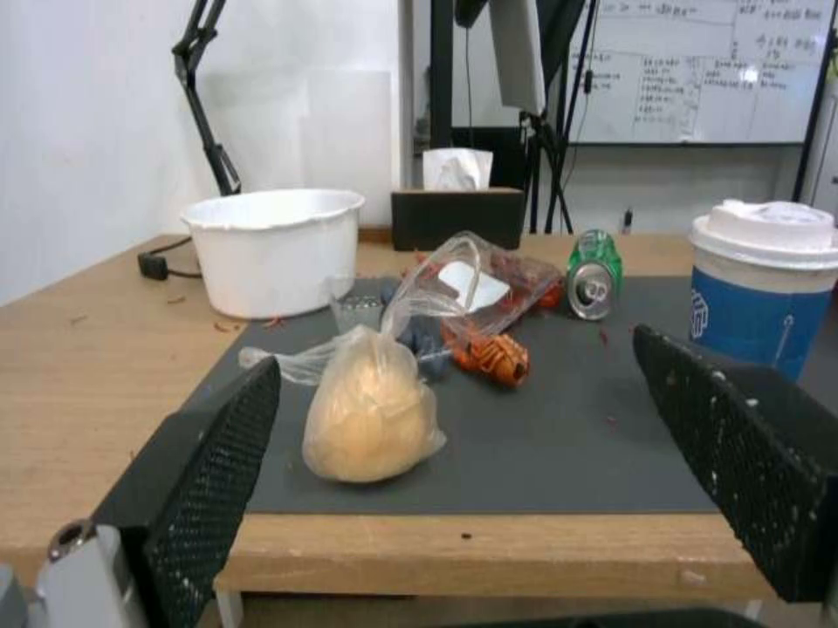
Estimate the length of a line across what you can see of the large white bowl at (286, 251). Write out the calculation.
Real size ≈ 18.6 cm
Opposite edges: (199, 262), (356, 244)
Size in the image = √((356 - 199)² + (262 - 244)²) = 158 px
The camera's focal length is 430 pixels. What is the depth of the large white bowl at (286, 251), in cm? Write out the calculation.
Depth = focal length × real size / size in the image = 430 × 18.6 / 158 = 50.6 cm
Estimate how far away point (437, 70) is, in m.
0.909
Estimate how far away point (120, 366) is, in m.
0.427
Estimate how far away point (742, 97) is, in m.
2.371
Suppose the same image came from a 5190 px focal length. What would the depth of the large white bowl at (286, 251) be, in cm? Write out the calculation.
Depth = focal length × real size / size in the image = 5190 × 18.6 / 158 = 611.0 cm
